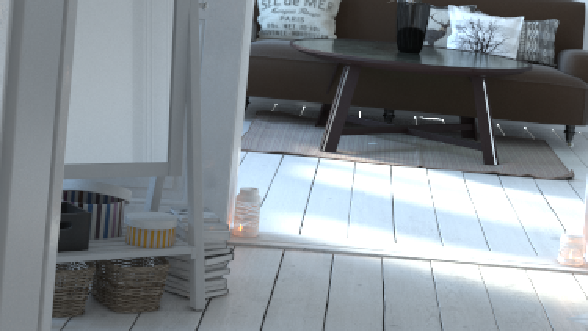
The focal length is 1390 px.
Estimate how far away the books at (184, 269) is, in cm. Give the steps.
Edges: (167, 266), (230, 272)
Real size: about 18.5 cm
Apparent size = sqrt((230 - 167)^2 + (272 - 266)^2) = 63 px
Depth = focal length * real size / apparent size = 1390 * 18.5 / 63 = 408.2 cm
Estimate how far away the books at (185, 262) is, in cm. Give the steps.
Edges: (167, 260), (232, 259)
Real size: about 19.2 cm
Apparent size = sqrt((232 - 167)^2 + (260 - 259)^2) = 65 px
Depth = focal length * real size / apparent size = 1390 * 19.2 / 65 = 410.6 cm
